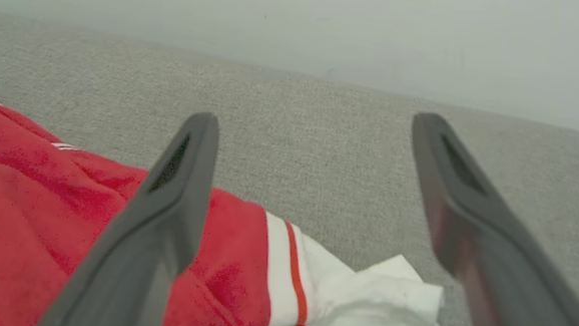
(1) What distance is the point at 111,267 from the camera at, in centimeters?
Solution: 7.6 cm
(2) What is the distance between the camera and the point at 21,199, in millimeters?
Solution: 227 mm
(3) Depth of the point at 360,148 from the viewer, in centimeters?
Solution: 33.0 cm
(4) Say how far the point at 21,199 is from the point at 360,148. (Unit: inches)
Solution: 7.9 in
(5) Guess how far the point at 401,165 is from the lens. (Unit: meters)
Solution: 0.322 m
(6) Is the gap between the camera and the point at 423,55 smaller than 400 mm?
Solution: No
